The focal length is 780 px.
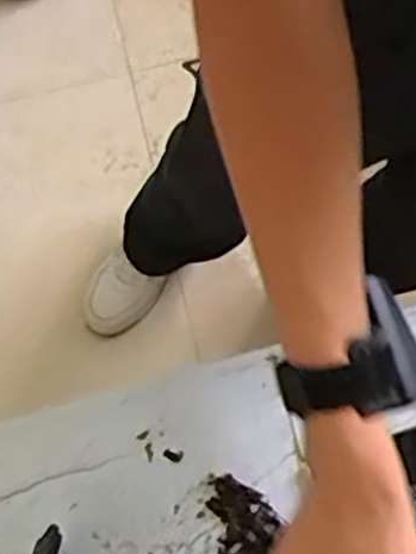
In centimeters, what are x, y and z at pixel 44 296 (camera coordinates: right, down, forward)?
(-26.7, 2.7, 133.7)

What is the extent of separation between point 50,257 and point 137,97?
0.329m

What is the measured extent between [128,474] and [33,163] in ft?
3.111

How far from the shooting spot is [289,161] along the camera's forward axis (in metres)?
0.337

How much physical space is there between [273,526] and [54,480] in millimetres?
141

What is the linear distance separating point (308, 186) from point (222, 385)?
0.223 m

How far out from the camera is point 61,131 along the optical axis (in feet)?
4.569

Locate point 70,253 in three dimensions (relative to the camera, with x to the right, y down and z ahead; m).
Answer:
(-0.231, -0.045, 1.362)

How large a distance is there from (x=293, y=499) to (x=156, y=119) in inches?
39.91

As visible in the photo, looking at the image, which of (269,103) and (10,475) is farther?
(10,475)

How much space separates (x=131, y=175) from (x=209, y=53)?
1.093 meters

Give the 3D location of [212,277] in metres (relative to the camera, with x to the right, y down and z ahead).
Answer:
(0.010, -0.003, 1.322)

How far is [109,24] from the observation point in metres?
1.423

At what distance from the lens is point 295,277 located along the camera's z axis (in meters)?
0.347

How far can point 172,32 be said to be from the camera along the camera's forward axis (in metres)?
1.433

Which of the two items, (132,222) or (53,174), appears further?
(53,174)

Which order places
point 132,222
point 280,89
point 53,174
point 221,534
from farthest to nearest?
point 53,174, point 132,222, point 221,534, point 280,89

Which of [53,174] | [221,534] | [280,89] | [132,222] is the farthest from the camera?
[53,174]

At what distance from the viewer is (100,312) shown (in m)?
1.289

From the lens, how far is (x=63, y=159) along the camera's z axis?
54.67 inches

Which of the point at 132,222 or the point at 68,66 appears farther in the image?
the point at 68,66

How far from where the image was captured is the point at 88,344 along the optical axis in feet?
4.300

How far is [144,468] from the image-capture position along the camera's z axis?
522 millimetres
